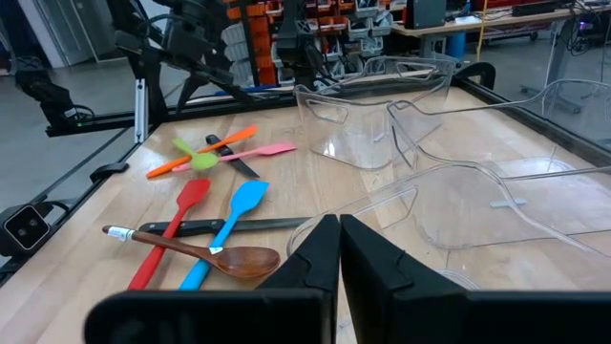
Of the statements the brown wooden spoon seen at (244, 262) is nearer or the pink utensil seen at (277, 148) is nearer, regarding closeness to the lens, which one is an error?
the pink utensil is nearer

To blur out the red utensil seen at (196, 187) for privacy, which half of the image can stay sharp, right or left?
right

